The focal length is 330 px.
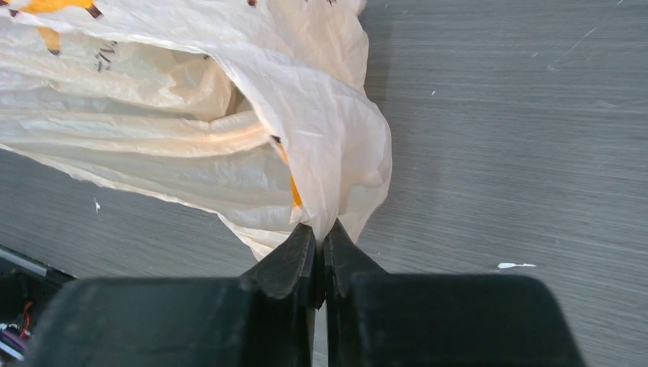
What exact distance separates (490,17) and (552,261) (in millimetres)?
218

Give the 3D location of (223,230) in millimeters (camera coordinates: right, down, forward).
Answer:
(-114, 51, 367)

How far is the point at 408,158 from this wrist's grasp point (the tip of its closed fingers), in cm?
18.0

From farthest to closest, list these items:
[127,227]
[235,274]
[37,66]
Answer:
[127,227] → [235,274] → [37,66]

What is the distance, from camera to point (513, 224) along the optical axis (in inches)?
10.61

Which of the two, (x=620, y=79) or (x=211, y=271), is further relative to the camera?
(x=211, y=271)

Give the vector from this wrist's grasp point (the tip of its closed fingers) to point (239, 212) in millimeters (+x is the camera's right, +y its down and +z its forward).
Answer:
(-65, 6, 111)

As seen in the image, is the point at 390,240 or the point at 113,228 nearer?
the point at 390,240

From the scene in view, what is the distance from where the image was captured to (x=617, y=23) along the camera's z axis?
0.262m

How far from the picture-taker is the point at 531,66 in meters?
0.280

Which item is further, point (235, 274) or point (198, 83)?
point (235, 274)

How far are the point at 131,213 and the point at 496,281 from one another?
18.49 inches

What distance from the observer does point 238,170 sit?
29.1cm

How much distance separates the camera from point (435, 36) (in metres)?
0.312

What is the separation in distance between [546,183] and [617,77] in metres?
0.098

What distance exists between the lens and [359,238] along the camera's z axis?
0.312 m

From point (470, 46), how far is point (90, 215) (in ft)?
1.654

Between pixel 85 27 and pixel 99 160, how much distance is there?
121 millimetres

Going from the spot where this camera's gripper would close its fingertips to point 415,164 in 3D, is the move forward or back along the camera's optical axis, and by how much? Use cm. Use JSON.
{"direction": "forward", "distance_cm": 15.4}

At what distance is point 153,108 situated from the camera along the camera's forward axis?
0.936ft

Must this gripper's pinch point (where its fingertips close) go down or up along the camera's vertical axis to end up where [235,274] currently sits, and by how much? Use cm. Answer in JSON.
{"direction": "down", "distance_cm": 8.0}

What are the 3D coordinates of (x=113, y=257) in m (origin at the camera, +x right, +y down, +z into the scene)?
(-0.273, 0.093, 0.421)

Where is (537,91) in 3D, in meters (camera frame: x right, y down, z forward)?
(0.178, -0.078, 0.276)

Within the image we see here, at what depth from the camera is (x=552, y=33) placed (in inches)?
10.92

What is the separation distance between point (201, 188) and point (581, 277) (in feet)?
1.017

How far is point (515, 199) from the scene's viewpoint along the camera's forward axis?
0.271 meters

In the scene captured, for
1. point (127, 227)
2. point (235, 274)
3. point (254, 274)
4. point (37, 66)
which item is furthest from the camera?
point (127, 227)
